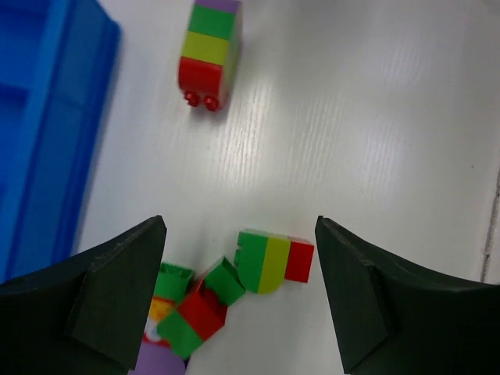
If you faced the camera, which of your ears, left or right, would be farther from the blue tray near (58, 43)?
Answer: left
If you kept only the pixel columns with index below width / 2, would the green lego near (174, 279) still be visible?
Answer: yes
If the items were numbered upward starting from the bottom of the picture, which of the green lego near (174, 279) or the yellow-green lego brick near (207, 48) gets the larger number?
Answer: the yellow-green lego brick
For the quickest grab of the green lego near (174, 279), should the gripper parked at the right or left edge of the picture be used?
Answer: left
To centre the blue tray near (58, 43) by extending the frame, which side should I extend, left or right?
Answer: left
